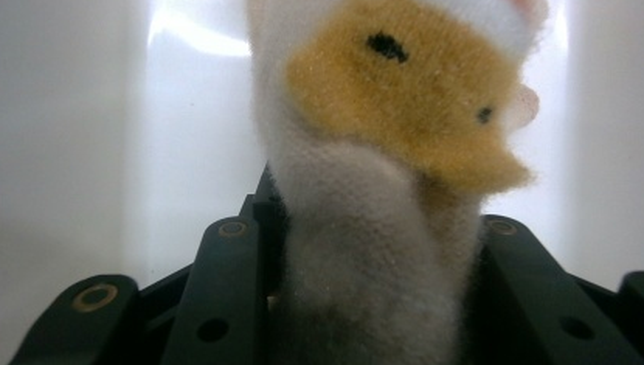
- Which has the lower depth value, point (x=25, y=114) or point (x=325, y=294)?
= point (x=325, y=294)
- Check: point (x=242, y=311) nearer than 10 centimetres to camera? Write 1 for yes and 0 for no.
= 1
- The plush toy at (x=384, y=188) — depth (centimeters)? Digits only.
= 6.2
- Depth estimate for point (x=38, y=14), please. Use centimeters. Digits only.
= 12.7
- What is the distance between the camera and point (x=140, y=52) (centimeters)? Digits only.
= 13.2
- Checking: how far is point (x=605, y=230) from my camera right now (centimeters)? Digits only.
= 15.3
